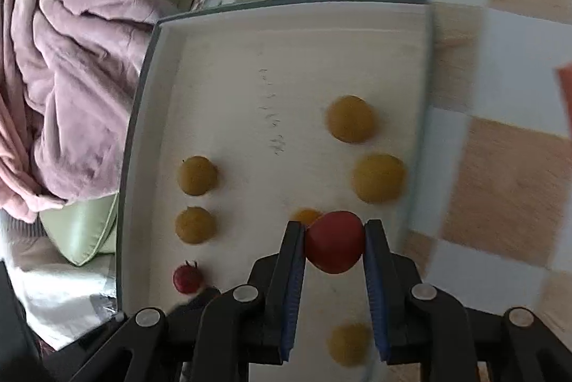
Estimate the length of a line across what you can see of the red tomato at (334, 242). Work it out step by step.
Real size ≈ 2.3 cm
Endpoints: (334, 211), (334, 273)
Size in the image = 273 - 211 = 62 px
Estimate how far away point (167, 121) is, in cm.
24.4
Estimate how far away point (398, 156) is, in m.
0.17
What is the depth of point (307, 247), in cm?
11.3
